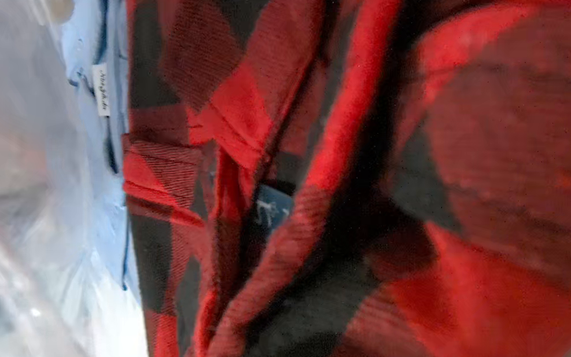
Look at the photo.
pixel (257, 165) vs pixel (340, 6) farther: Pixel (257, 165)
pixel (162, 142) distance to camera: 14.0cm
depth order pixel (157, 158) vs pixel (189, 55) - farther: Pixel (157, 158)
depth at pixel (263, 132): 9.5cm
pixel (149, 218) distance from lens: 14.3cm
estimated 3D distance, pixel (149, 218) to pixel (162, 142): 2.6cm
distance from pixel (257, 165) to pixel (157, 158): 5.8cm
